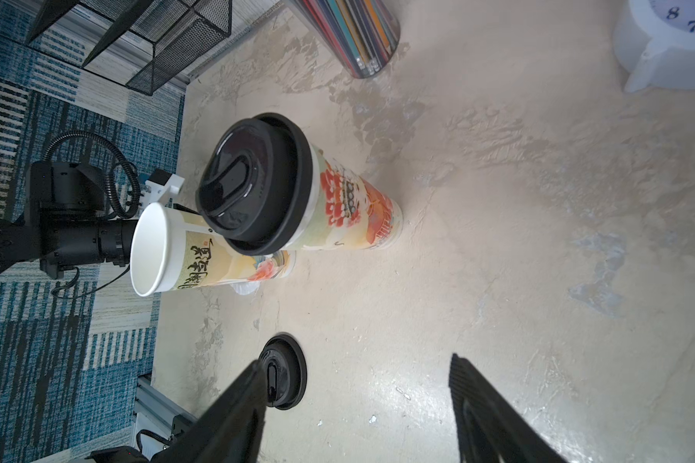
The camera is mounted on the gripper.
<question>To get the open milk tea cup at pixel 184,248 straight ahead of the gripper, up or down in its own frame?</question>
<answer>down</answer>
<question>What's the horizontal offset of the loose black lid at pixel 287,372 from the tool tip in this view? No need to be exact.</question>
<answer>left by 0.10 meters</answer>
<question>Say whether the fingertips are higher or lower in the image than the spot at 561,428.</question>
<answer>higher</answer>
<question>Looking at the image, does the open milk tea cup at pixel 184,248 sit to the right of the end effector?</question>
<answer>no</answer>
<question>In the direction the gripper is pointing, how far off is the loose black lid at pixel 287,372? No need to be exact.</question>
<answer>0.17 meters</answer>
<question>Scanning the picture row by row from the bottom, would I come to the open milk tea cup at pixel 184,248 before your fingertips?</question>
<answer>no</answer>
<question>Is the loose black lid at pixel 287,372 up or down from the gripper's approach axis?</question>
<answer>down</answer>
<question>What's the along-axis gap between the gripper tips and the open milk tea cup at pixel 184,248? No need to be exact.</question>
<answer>0.16 meters</answer>
